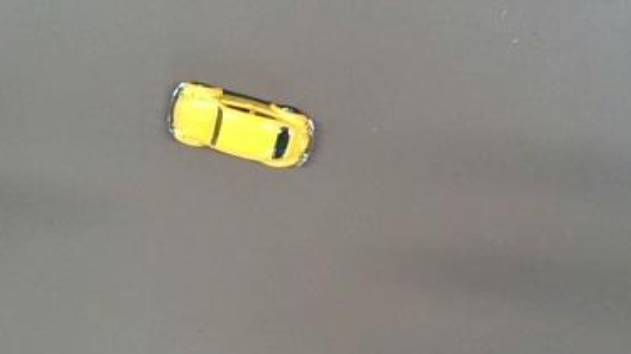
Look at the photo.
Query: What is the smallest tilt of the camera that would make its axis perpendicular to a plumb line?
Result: 74 degrees
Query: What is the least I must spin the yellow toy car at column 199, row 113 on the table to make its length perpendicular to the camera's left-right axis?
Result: 79 degrees
